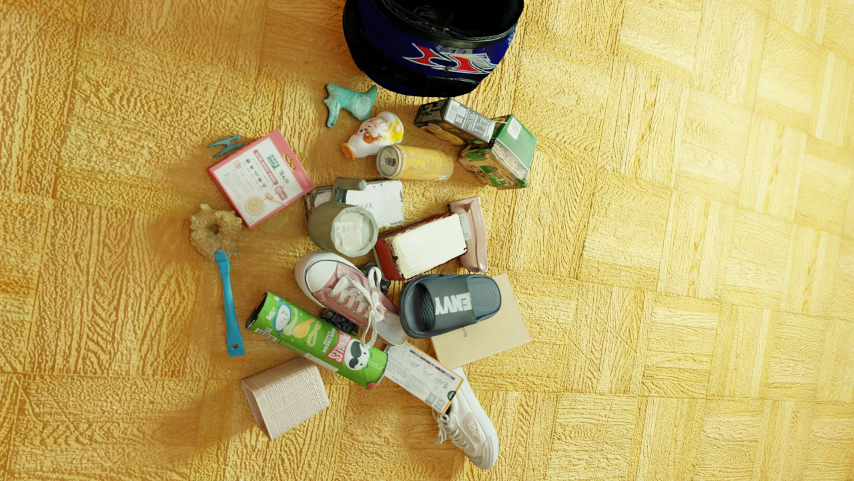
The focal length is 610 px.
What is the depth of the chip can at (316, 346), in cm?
101.2
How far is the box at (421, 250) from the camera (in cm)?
109.2
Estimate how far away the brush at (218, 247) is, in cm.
96.8
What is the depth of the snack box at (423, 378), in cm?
111.1
